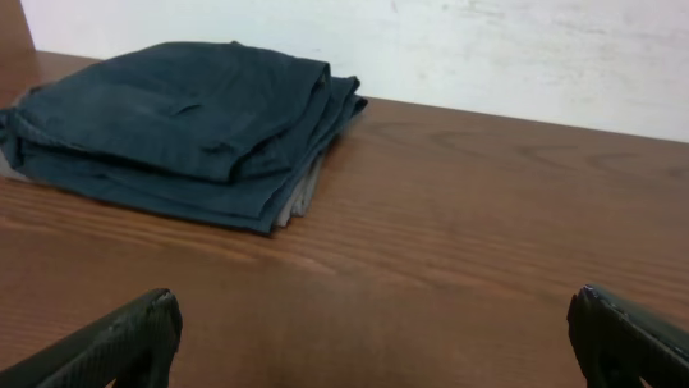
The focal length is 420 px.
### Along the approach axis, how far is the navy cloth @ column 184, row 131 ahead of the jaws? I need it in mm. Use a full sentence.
In the pointing direction, the distance still to close between the jaws and the navy cloth @ column 184, row 131 is 260 millimeters.

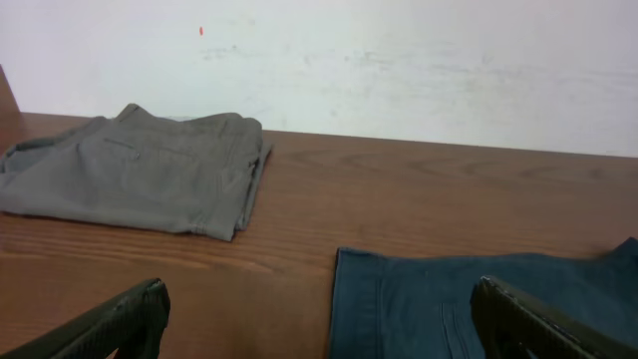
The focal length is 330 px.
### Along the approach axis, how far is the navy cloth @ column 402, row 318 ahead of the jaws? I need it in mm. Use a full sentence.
In the pointing direction, the distance still to close between the jaws and the navy cloth @ column 402, row 318 is 129 millimeters.

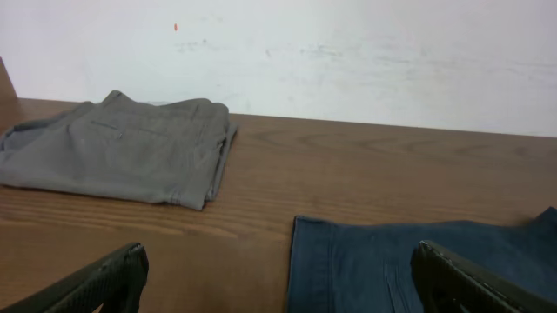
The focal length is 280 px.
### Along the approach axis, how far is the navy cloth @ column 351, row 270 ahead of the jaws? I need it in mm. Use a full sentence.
In the pointing direction, the distance still to close between the jaws and the navy cloth @ column 351, row 270 is 137 millimeters.

